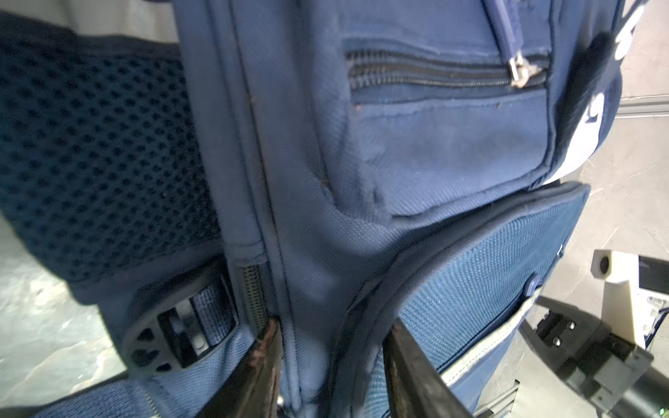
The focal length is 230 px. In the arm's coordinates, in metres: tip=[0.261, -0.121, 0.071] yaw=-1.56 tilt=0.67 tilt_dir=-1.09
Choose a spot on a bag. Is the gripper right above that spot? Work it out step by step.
Bag: at (228, 180)
Going straight down, the gripper lands at: (331, 335)
Error right in the picture ~ -0.030 m
Error up in the picture ~ 0.059 m
Picture right, in the arm's axes = (cos(yaw), sin(yaw)) = (cos(-1.56), sin(-1.56)) = (0.011, -1.000)
Picture up, in the arm's axes = (-sin(yaw), cos(yaw)) = (1.000, 0.011)
Move = error right * picture right + error up * picture up = -0.030 * (0.011, -1.000) + 0.059 * (1.000, 0.011) = (0.059, 0.031) m
Goal = tip + move = (0.261, -0.121) + (0.059, 0.031) = (0.320, -0.090) m
Distance to move = sqrt(0.059**2 + 0.031**2) = 0.067 m
Lined up (within 0.02 m)? 0.067 >= 0.02, so no
